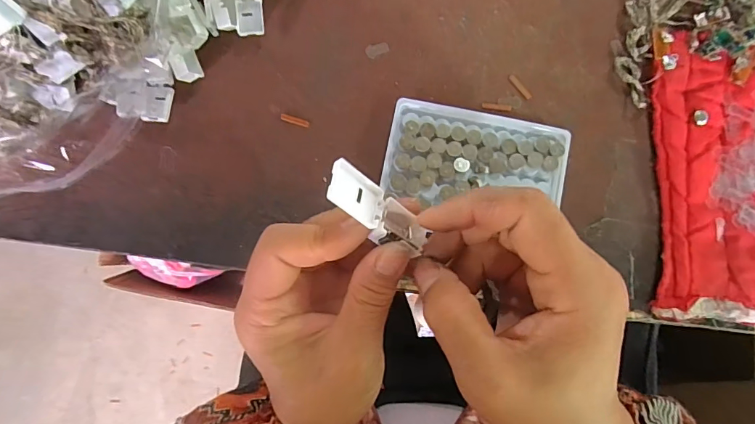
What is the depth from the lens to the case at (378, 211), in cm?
18.9
